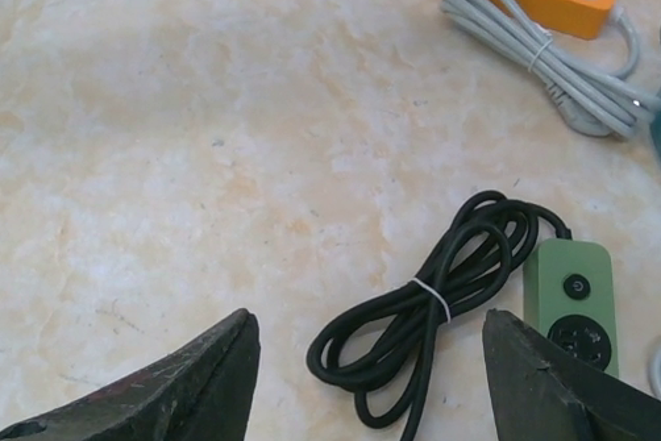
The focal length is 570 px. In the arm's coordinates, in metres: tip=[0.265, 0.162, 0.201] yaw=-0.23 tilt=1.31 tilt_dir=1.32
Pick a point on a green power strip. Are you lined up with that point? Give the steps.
Green power strip: at (569, 283)
Where the gripper would land, going straight down: (345, 423)
Gap right in the image ≈ 0.127 m
Gap up in the image ≈ 0.076 m
Image right, in the arm's axes = (cos(yaw), sin(yaw)) = (cos(-0.23), sin(-0.23)) = (0.974, -0.228)
Image up, in the arm's axes = (-sin(yaw), cos(yaw)) = (0.228, 0.974)
Move = gap right × image right + gap up × image up = 0.127 × (0.974, -0.228) + 0.076 × (0.228, 0.974) = (0.141, 0.045) m
New position = tip + move = (0.265, 0.162) + (0.141, 0.045) = (0.406, 0.207) m
Length of the move = √(0.141² + 0.045²) = 0.148 m
Lined up (within 0.02 m)? 0.148 ≥ 0.02, so no
